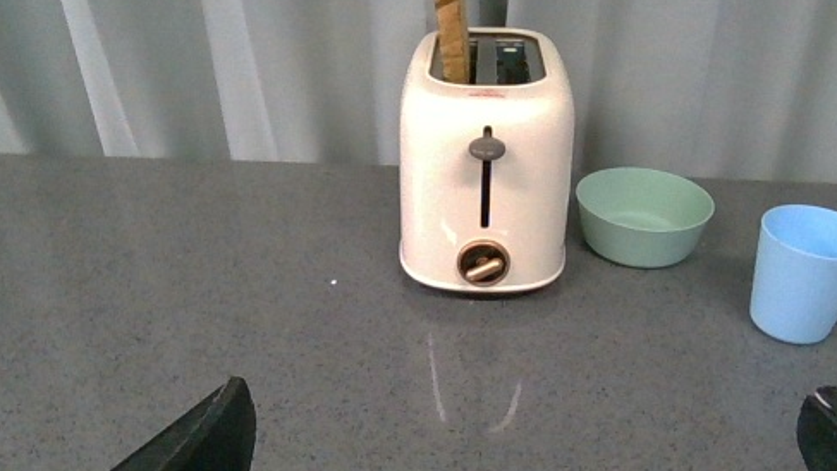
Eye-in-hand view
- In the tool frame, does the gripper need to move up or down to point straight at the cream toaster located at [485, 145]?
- down
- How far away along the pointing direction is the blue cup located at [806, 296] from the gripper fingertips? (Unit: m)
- 0.325 m
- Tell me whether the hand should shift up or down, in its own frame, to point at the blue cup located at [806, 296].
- down
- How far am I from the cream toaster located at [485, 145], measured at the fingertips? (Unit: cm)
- 36.8 cm
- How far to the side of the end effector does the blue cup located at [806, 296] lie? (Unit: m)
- right by 0.235 m
